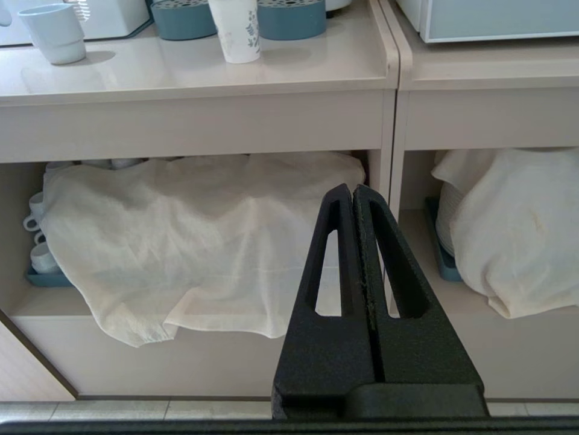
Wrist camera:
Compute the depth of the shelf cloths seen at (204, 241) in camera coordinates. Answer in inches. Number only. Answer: 32.2
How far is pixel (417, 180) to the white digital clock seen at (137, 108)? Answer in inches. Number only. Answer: no white digital clock visible
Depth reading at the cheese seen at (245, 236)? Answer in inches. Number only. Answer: not found
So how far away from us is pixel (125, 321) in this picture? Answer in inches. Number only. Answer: 34.1
